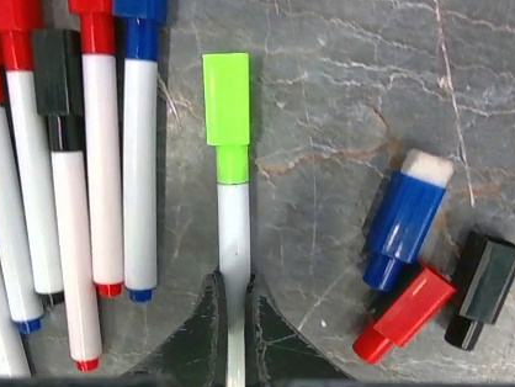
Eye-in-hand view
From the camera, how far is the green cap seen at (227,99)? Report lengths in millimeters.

Approximately 126 millimeters.

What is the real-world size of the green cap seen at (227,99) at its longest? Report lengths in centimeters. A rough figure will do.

Approximately 3 centimeters.

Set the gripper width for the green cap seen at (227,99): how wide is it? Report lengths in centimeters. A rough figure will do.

Approximately 1 centimeter.

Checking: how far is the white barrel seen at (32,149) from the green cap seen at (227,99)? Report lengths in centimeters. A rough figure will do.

Approximately 6 centimeters.

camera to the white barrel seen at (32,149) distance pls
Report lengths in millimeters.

Approximately 140 millimeters.

